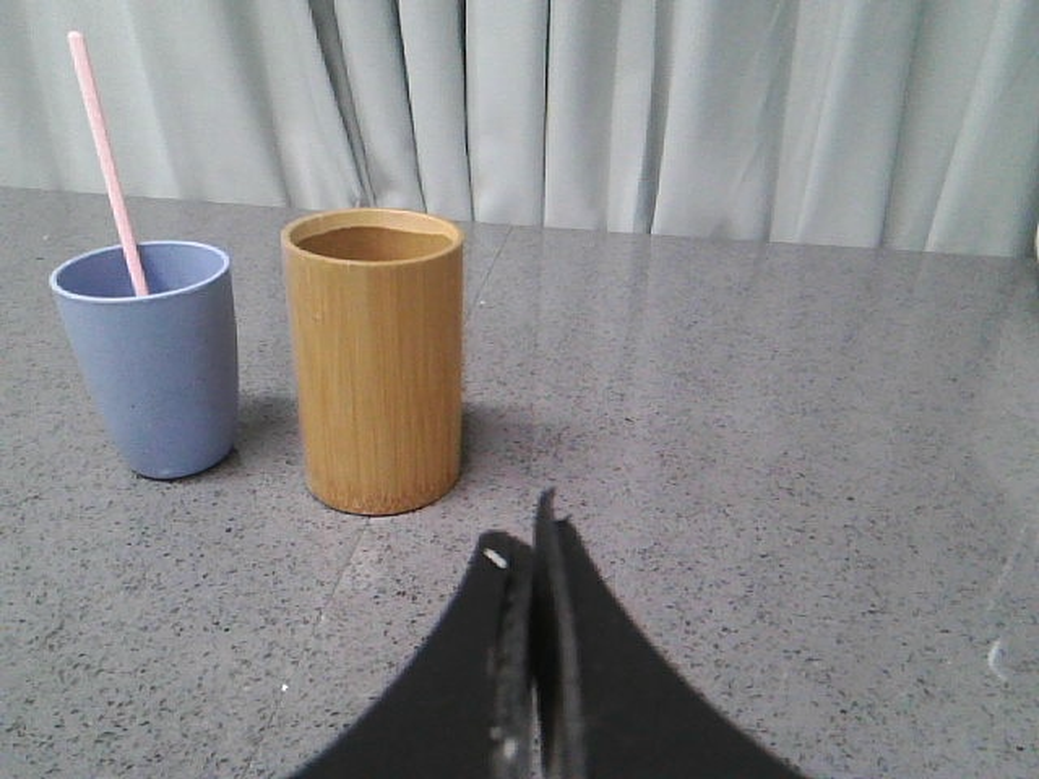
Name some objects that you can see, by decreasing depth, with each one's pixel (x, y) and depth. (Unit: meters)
- white curtain: [905, 124]; 0.721 m
- pink straw: [81, 64]; 0.382 m
- blue cup: [159, 369]; 0.374 m

